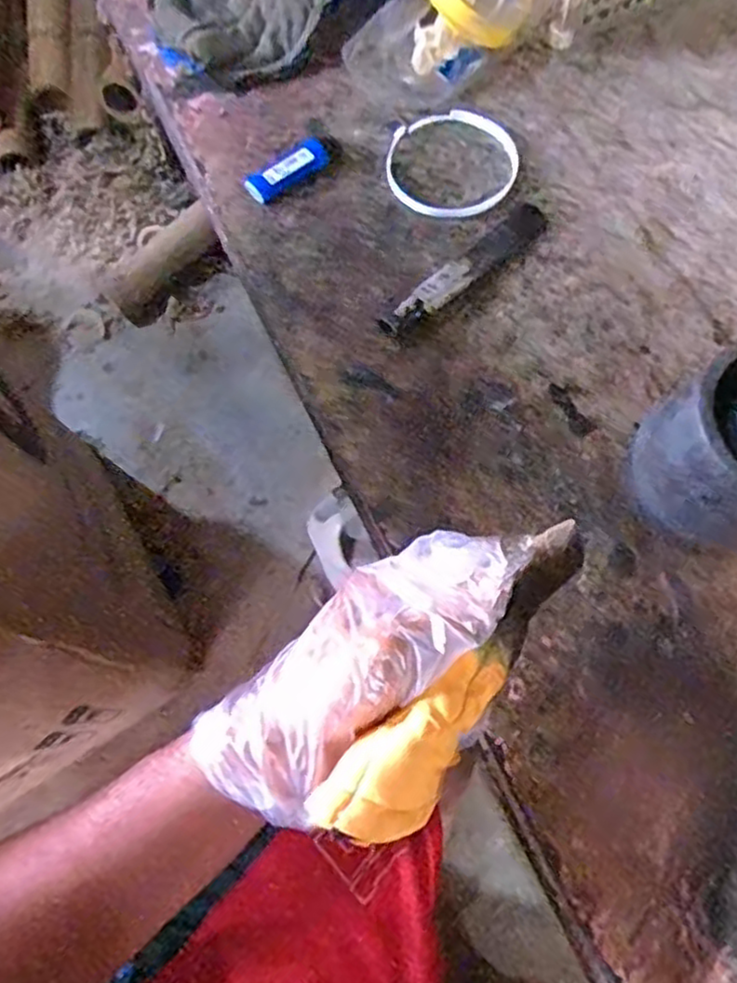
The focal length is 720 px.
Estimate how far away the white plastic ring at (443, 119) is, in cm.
56.5
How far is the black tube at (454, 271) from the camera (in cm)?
52.4
